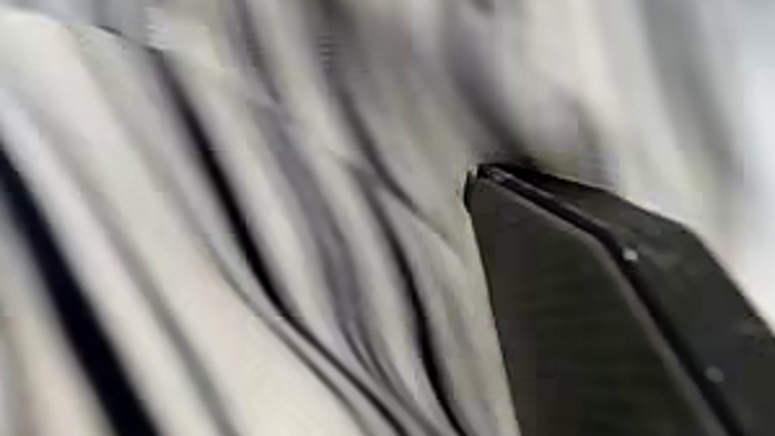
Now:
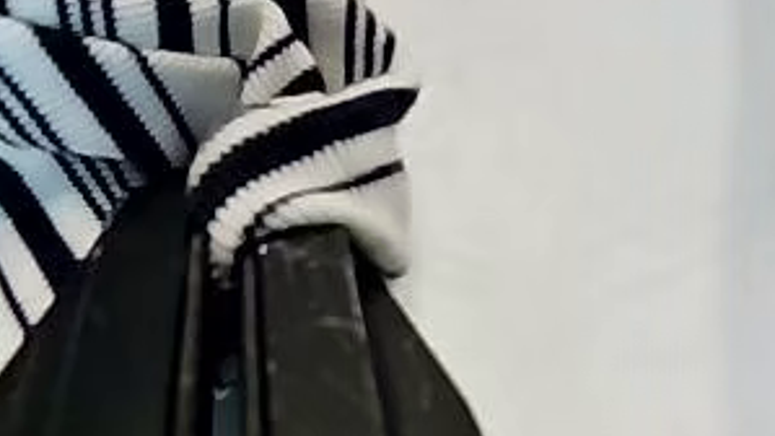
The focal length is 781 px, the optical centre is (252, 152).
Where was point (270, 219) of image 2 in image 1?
moved
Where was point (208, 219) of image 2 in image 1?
moved
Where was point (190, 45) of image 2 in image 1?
moved
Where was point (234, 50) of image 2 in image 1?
moved
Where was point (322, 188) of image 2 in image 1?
moved
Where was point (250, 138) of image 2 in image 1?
moved
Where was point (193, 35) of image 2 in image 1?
moved
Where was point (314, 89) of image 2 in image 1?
moved
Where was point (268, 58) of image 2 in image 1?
moved
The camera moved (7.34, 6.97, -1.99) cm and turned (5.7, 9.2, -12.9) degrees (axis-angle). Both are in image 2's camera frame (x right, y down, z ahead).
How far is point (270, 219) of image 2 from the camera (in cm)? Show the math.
In image 1: it moved, so can't triangulate
Estimated depth ≈ 7.5 cm
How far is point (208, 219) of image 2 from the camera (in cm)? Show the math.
In image 1: it moved, so can't triangulate
Estimated depth ≈ 7.5 cm
